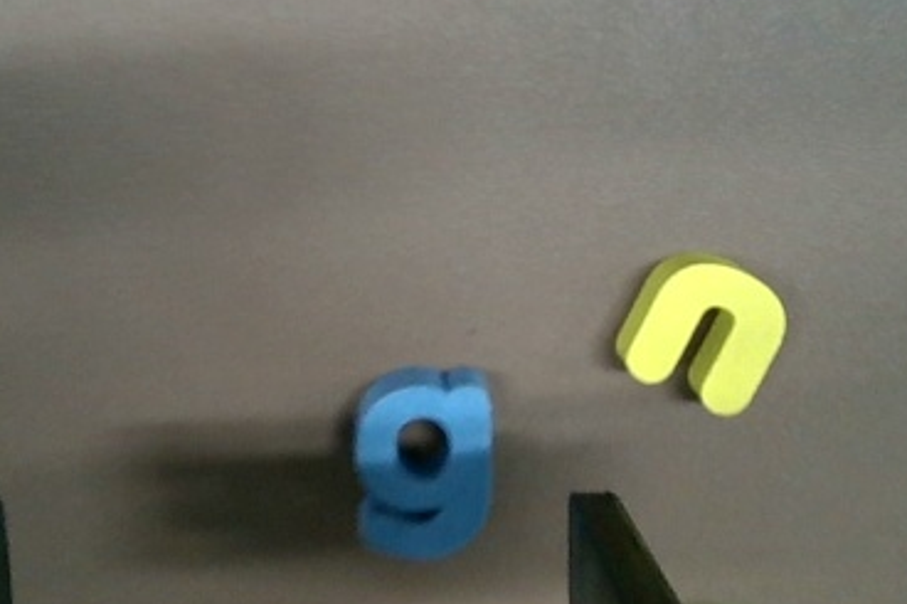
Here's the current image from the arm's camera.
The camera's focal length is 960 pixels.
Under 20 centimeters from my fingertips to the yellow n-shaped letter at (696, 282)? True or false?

true

